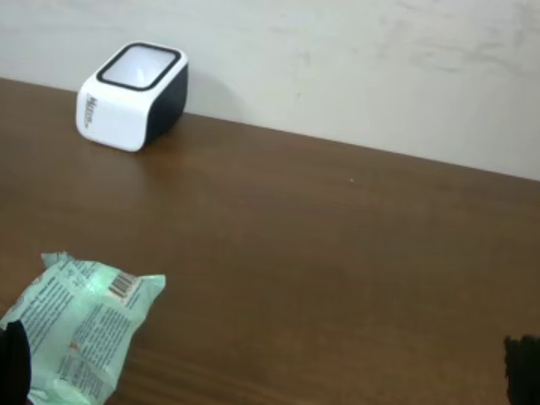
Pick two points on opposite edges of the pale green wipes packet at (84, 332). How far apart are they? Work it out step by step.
True size ≈ 6.6 cm
Opposite edges: (23, 294), (123, 357)
Size in pixels = √((123 - 23)² + (357 - 294)²) = 118 px
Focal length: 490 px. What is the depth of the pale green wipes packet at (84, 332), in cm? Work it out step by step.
Depth = focal length × true size / size in pixels = 490 × 6.6 / 118 = 27.4 cm
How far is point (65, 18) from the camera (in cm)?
63.4
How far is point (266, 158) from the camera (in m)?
0.562
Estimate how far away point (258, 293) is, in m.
0.362
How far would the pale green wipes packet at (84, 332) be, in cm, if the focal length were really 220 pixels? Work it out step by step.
Depth = focal length × true size / size in pixels = 220 × 6.6 / 118 = 12.3 cm
